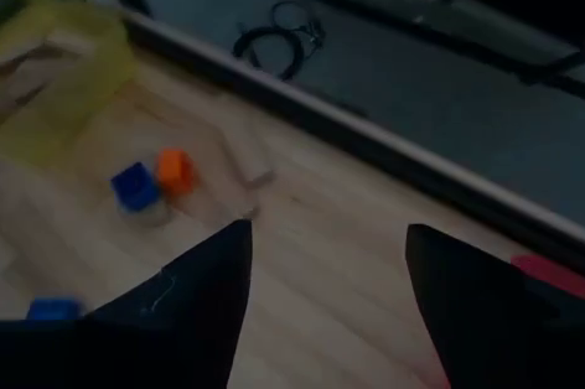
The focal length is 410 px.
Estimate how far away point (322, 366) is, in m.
0.301
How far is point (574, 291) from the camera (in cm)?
25.1
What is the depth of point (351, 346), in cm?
30.6
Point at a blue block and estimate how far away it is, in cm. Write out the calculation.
Pixel: (134, 185)
Endpoints: (124, 169), (146, 206)
Apparent size = sqrt((146 - 124)^2 + (206 - 169)^2) = 43 px
True size ≈ 3.9 cm
Depth = focal length * true size / apparent size = 410 * 3.9 / 43 = 37.2 cm
